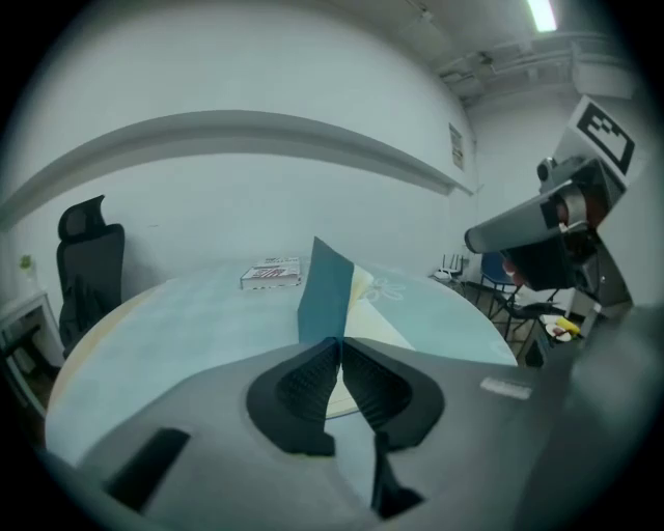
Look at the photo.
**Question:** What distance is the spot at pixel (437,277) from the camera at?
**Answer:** 1596 mm

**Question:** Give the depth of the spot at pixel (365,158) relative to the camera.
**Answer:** 986 mm

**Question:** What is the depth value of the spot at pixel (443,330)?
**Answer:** 244 mm

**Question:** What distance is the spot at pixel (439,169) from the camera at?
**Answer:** 1182 mm

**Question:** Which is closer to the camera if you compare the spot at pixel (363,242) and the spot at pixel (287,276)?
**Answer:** The spot at pixel (287,276)

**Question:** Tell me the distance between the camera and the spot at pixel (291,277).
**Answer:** 439 mm

